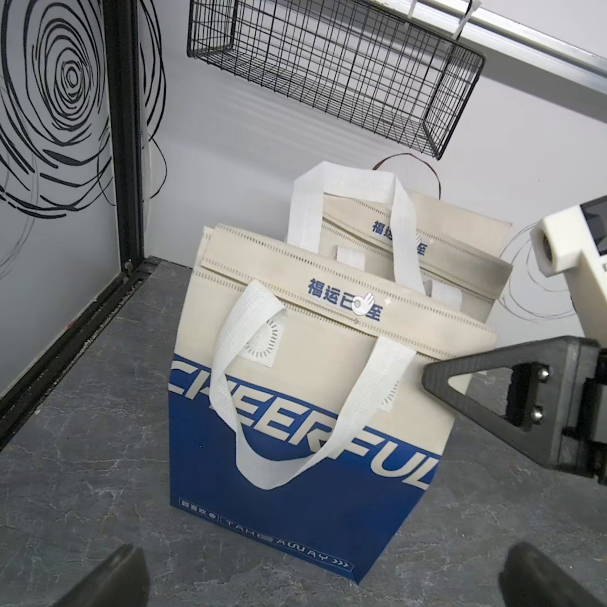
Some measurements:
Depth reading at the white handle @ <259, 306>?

Approximately 9.4 inches.

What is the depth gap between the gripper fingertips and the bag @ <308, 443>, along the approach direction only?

5.8 inches more.

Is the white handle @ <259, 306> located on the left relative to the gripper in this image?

yes

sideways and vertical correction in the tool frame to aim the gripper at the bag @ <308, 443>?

You'd move 0.4 inches left and 3.6 inches down.

